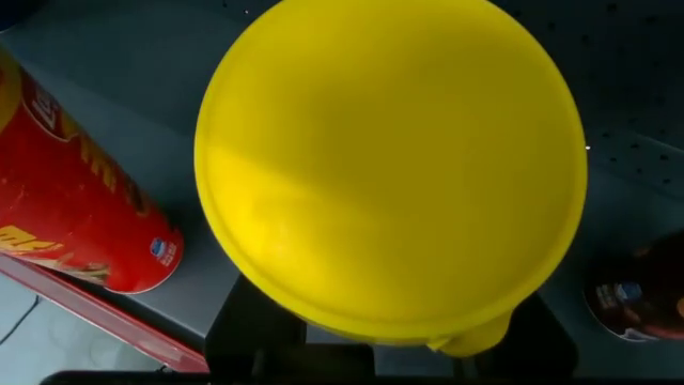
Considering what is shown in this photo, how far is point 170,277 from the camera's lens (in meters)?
0.259

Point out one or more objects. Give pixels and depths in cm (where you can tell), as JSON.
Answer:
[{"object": "dark maroon tube", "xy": [641, 294], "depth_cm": 23.4}, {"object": "yellow lid", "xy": [390, 160]}]

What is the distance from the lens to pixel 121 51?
0.360m

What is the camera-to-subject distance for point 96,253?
0.188 m

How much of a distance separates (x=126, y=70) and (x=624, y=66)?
43.4 cm

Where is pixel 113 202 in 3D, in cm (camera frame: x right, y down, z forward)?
(-11.7, 0.4, 18.3)

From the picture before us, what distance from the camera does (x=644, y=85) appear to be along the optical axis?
26.3 centimetres

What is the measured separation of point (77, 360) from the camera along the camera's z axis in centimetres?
102.1

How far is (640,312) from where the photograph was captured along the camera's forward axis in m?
0.235

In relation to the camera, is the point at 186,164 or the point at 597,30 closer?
the point at 597,30

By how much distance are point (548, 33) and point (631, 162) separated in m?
0.154

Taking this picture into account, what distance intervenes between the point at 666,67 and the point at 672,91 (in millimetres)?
23

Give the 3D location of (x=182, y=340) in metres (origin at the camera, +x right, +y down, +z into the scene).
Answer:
(-0.108, 0.100, 0.244)

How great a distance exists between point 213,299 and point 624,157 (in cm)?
37.5

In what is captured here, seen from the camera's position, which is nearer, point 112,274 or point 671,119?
point 112,274

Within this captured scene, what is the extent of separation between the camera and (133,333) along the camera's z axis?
0.821 ft

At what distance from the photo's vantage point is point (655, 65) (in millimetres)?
250

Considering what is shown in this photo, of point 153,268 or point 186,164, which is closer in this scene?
point 153,268
